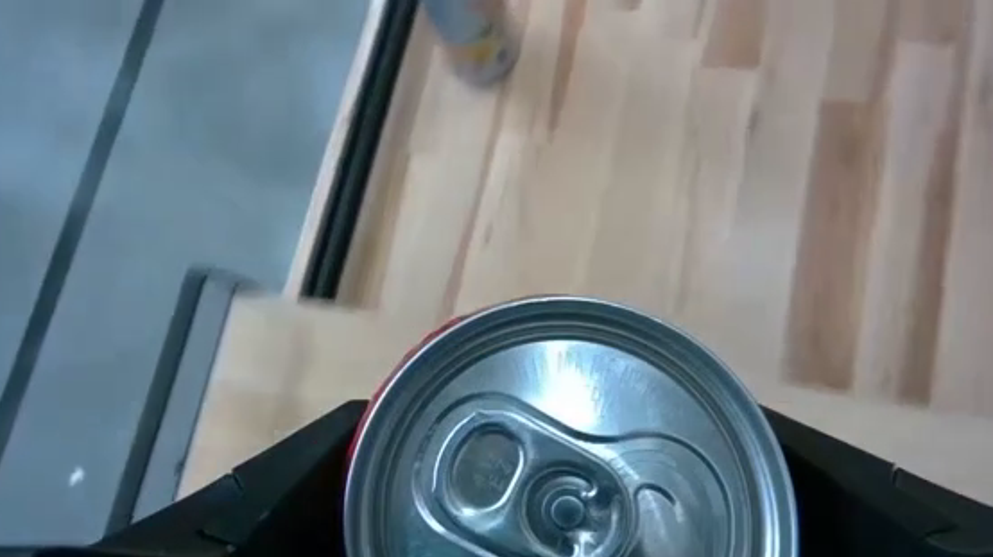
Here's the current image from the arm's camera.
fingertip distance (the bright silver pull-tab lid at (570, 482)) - 0.032 m.
